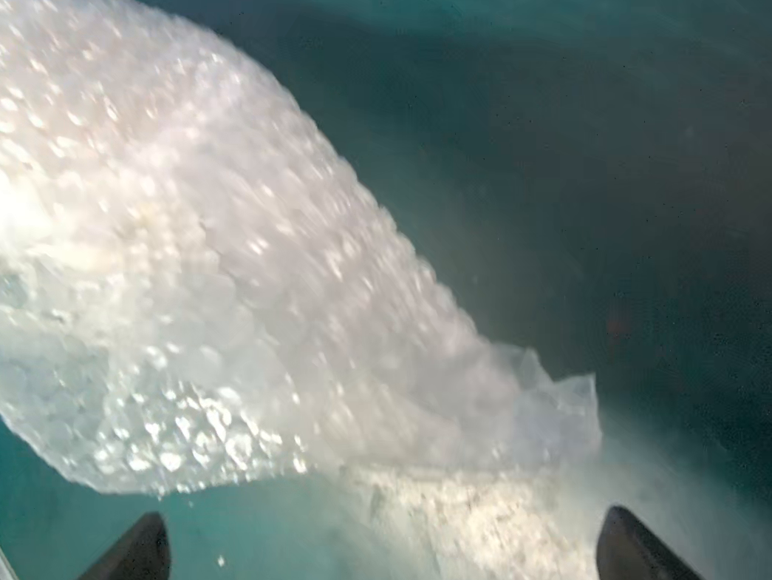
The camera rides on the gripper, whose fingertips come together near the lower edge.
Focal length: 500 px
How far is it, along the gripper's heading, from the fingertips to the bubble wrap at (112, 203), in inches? 2.4 in
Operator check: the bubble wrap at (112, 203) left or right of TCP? Left
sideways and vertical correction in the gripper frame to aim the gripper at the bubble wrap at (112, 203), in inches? Left: 2.7 in / up: 1.8 in
